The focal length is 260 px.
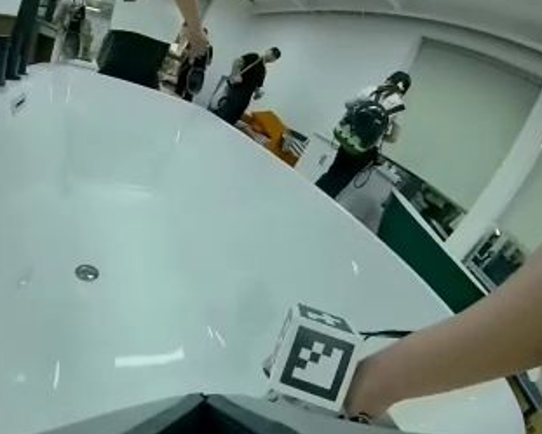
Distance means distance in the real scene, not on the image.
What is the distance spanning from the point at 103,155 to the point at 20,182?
37.6cm

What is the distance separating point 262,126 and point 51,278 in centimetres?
391.4

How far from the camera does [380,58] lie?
3.598 m

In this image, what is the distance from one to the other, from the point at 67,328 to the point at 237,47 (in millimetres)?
6575

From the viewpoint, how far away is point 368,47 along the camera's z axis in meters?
3.733

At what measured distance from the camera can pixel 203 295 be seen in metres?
0.769

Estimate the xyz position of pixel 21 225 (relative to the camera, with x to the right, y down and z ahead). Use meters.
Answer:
(-0.757, -0.010, 0.599)

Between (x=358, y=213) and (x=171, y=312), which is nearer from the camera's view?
(x=171, y=312)

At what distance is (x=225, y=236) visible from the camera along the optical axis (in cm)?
83.6

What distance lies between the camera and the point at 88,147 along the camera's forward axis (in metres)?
0.956

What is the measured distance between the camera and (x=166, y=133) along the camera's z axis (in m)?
1.158

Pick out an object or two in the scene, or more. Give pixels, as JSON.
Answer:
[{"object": "black arched tap", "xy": [27, 4]}]

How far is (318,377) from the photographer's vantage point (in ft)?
0.665

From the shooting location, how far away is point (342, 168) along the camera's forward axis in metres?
2.768

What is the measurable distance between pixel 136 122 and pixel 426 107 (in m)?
3.381

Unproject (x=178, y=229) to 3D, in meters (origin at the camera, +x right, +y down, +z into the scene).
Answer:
(-0.358, 0.041, 0.999)

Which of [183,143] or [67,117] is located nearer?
[67,117]

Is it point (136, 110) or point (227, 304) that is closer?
point (227, 304)
